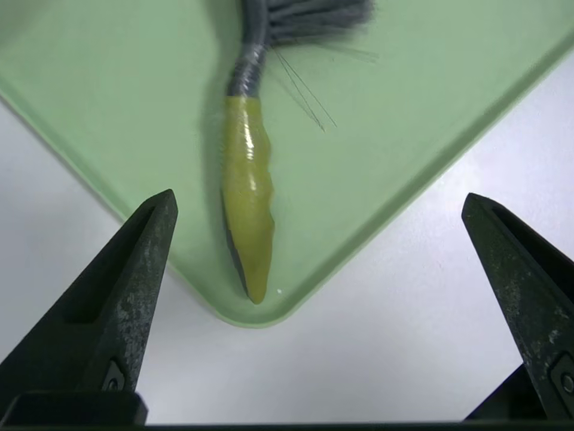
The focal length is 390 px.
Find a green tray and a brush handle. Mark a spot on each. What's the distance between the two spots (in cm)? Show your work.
Green tray: pixel (107, 69), depth: about 22.6 cm
Brush handle: pixel (246, 180), depth: about 20.8 cm
Difference in the image plane: about 10.7 cm
Depth difference = 22.6 - 20.8 = 1.8 cm
Total distance = sqrt(difference in the image plane^2 + depth difference^2) = sqrt(10.7^2 + 1.8^2) = 10.9 cm
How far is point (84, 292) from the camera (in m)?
0.081
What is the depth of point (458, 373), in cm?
25.8
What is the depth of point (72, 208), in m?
0.231
